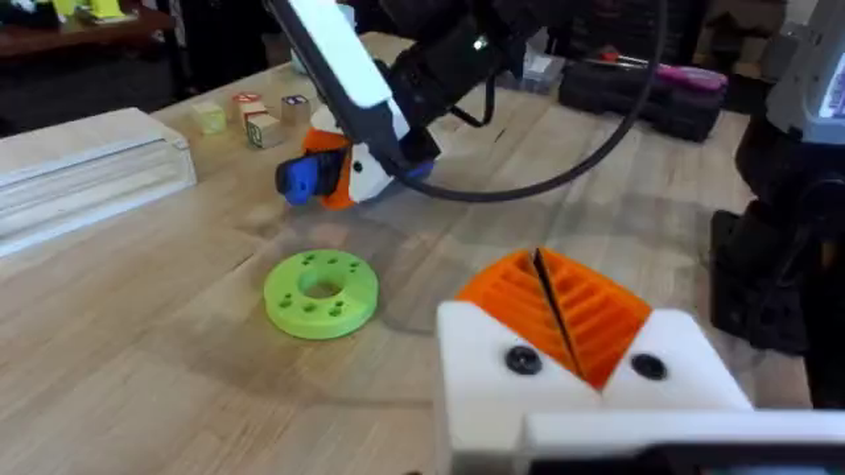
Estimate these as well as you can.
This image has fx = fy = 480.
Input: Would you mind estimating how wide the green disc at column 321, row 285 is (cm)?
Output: That'd be about 8.5 cm.
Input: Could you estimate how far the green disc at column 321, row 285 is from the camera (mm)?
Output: 400 mm from the camera.
